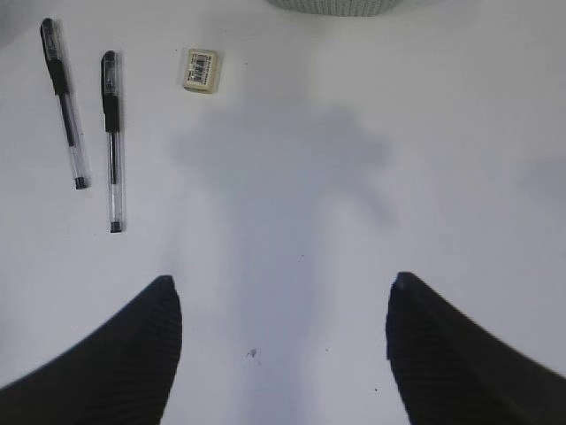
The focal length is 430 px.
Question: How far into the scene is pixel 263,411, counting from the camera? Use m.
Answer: 0.326 metres

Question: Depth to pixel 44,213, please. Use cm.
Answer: 36.3 centimetres

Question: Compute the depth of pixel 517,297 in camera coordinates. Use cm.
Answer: 31.4 centimetres

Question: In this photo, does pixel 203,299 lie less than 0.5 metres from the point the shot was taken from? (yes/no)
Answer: yes

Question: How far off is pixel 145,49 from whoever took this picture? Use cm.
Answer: 36.7 centimetres

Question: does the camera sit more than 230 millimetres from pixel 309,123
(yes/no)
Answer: yes

